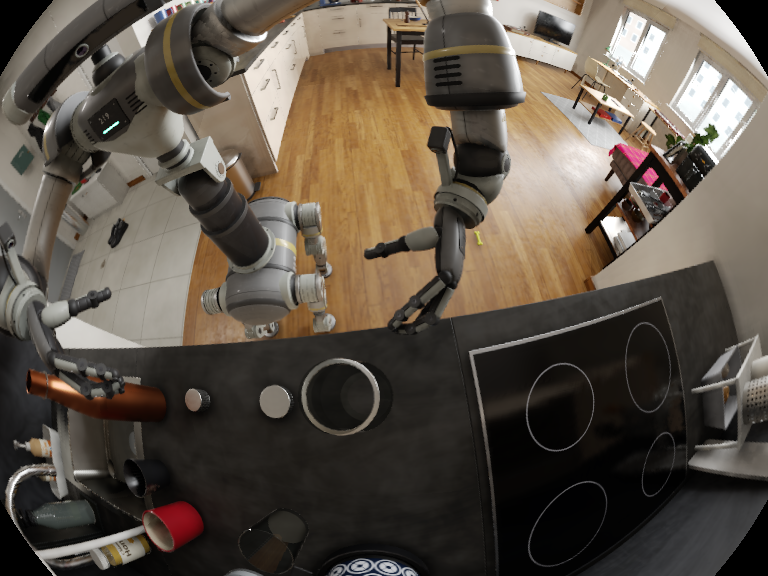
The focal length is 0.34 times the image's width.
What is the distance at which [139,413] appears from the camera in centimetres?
26.3

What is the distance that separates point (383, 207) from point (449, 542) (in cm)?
165.5

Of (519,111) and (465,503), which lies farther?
(519,111)

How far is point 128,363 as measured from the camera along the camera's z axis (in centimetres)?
35.9

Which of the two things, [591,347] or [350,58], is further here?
[350,58]

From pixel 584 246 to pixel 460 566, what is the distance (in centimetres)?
202.2

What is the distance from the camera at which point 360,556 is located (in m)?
0.237

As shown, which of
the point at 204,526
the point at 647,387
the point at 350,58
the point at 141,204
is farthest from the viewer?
the point at 350,58

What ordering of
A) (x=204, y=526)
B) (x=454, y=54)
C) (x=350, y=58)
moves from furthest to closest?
(x=350, y=58), (x=204, y=526), (x=454, y=54)

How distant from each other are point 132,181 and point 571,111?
18.880ft

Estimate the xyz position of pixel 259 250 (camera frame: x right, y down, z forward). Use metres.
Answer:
(-0.405, -0.122, 0.789)

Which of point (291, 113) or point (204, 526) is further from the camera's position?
point (291, 113)

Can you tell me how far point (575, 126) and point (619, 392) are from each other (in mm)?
3558

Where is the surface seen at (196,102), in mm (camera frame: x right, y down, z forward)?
(-275, -272, 249)

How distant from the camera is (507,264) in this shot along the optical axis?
4.838 feet

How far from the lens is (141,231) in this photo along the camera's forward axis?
1.663 m

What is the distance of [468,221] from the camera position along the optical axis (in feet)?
0.928

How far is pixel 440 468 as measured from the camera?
0.312m

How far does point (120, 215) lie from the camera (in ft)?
5.870

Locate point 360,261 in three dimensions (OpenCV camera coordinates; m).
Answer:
(-0.133, -0.150, 1.486)

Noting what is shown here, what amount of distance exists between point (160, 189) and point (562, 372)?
10.465 ft

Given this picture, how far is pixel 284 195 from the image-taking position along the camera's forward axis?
1.709m

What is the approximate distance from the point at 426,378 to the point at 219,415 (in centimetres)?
33.9
